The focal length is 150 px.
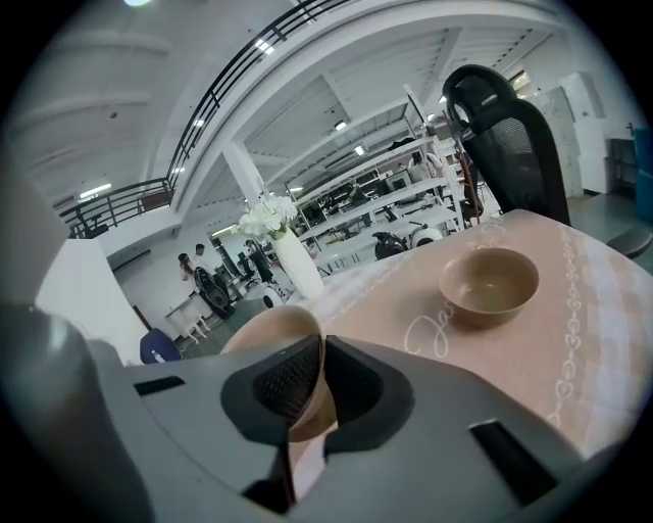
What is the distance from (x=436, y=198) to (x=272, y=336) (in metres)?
2.311

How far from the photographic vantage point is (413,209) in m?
1.881

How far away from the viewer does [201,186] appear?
88.77 inches

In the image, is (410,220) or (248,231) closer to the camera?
(248,231)

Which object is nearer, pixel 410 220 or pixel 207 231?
pixel 410 220

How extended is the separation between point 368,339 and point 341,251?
1940mm

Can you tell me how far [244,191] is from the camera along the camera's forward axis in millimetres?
1828

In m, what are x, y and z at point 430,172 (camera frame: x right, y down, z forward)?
(1.294, -1.069, 1.524)

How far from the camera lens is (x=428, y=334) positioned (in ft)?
0.515

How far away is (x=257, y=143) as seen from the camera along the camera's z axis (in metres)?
2.279

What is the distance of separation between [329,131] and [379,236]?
306.9 cm

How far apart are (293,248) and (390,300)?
0.239 metres

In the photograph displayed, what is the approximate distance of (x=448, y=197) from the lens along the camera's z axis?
5.955ft

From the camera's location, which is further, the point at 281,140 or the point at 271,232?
the point at 281,140

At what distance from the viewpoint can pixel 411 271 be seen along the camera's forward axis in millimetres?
285

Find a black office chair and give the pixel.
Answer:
(505, 142)

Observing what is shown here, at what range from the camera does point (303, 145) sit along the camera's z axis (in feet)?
10.406

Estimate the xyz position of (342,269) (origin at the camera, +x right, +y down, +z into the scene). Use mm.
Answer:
(320, 183, 2778)
